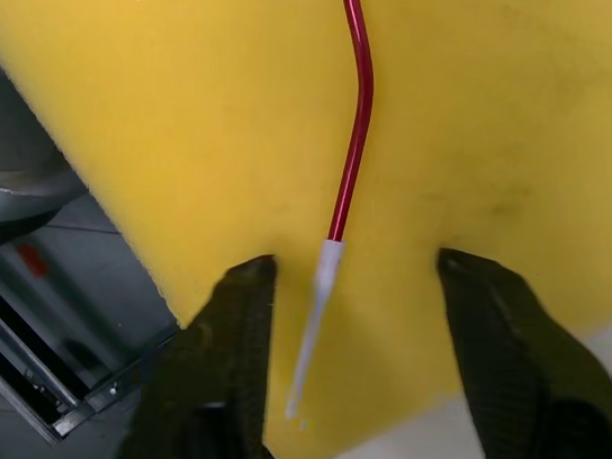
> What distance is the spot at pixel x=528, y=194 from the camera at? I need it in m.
0.095 m
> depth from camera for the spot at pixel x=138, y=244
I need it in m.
0.104 m
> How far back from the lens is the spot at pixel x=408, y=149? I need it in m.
0.093 m
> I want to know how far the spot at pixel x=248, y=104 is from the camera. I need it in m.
0.093 m
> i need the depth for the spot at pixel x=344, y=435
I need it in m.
0.114 m
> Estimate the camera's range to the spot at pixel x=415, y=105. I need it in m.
0.091 m
